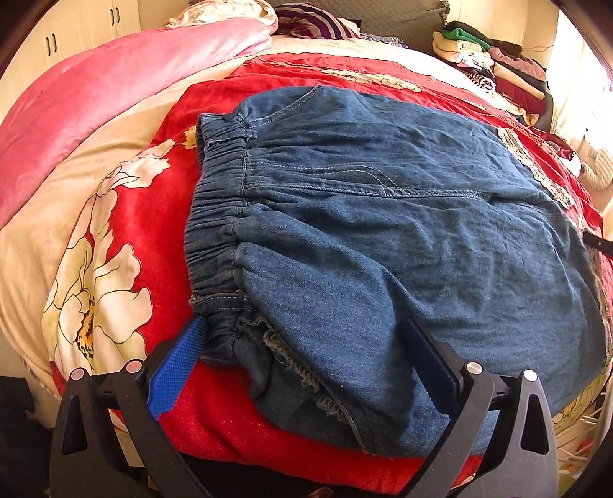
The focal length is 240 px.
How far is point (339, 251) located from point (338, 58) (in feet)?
1.911

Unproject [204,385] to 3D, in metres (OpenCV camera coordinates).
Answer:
(-0.048, 0.063, 0.092)

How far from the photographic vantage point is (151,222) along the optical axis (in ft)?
0.428

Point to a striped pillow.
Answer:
(310, 20)

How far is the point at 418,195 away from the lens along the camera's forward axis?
0.145 m

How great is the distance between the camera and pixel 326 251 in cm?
9.9

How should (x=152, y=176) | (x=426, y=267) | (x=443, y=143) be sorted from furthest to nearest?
(x=443, y=143)
(x=152, y=176)
(x=426, y=267)

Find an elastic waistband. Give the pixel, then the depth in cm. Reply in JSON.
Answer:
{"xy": [214, 214], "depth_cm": 11.4}

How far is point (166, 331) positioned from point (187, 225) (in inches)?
2.24

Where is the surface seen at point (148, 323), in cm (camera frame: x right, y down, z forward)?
(-8.3, 3.8, 10.1)

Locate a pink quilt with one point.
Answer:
(126, 79)

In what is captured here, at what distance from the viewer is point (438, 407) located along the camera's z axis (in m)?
0.062

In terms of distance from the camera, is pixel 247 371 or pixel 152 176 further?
pixel 152 176

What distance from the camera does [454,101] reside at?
33.8 cm

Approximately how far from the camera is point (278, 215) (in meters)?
0.110

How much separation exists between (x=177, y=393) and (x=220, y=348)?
0.097 feet

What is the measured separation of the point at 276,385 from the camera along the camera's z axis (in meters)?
0.086

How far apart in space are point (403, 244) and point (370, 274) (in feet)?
0.132

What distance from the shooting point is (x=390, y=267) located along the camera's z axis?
0.116 m

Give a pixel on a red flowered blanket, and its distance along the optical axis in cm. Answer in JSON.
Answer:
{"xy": [160, 214], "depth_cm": 13.5}

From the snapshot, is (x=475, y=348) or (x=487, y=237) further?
(x=487, y=237)
